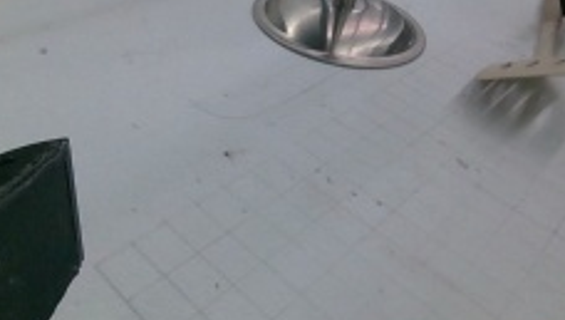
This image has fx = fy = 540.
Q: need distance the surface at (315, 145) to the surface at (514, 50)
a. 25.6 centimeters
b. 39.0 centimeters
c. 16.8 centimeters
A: a. 25.6 centimeters
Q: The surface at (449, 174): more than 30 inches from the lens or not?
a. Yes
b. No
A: b. No
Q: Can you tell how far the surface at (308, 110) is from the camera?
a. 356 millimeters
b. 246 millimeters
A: a. 356 millimeters
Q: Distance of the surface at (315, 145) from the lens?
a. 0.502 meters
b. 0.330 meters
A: b. 0.330 meters
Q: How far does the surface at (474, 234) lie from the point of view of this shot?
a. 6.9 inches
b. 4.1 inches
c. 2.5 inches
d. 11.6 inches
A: d. 11.6 inches
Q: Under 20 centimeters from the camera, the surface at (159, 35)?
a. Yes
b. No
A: b. No
